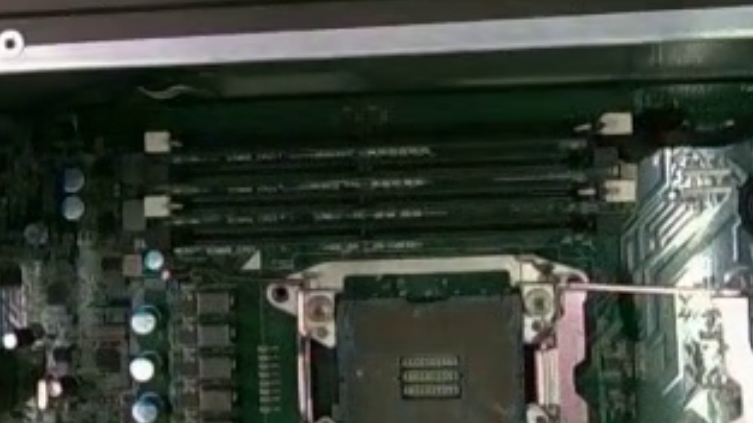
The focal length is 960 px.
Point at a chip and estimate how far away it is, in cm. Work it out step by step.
Location: (429, 366)
Endpoints: (340, 373), (523, 371)
Apparent span = sqrt((523 - 340)^2 + (373 - 371)^2) = 183 px
Actual span: about 5.7 cm
Distance = focal length * actual span / apparent span = 960 * 5.7 / 183 = 29.9 cm
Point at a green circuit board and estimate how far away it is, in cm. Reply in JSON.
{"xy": [167, 210], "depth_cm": 29.3}
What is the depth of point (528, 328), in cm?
30.0
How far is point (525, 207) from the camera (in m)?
0.303
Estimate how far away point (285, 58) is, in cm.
16.6
